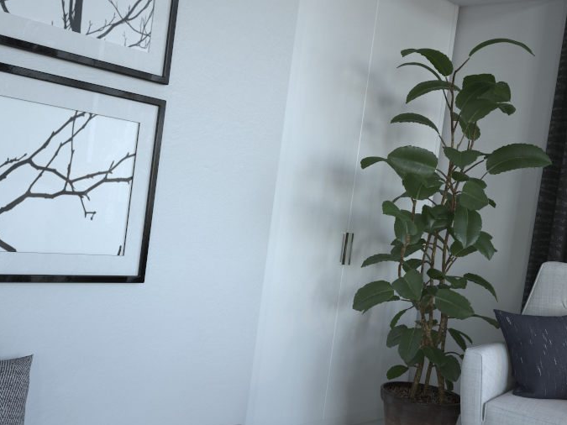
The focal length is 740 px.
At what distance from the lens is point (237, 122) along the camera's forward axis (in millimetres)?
2341

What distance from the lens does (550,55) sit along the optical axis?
310cm

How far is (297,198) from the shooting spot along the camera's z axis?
2.74 m

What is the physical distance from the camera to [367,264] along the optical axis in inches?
109

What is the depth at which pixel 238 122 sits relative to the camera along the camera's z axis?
2.34 meters

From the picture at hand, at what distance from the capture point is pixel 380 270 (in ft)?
10.4

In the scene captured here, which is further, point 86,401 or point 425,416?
point 425,416

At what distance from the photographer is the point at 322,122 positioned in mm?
2800

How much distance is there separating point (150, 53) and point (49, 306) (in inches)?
29.0

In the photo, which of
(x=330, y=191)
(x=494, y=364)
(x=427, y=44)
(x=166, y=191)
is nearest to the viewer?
(x=166, y=191)

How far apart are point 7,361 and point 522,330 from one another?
1.59 metres

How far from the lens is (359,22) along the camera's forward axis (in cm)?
290

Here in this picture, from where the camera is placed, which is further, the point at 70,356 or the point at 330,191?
the point at 330,191

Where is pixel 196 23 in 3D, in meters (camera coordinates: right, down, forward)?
(-0.26, -0.55, 2.18)

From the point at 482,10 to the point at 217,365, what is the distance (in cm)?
200

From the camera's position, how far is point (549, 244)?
288 cm

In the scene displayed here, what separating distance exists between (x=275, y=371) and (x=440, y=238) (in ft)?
2.66

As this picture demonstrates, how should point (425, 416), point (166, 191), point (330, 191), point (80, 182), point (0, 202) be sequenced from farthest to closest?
point (330, 191)
point (425, 416)
point (166, 191)
point (80, 182)
point (0, 202)

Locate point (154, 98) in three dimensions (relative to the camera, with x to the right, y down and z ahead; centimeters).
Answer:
(-36, -32, 207)

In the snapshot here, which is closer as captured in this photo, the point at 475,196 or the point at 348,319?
the point at 475,196

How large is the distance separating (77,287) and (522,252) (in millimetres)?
1921

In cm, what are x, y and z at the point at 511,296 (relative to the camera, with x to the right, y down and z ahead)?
(96, 35, 313)

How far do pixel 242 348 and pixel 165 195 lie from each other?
62cm
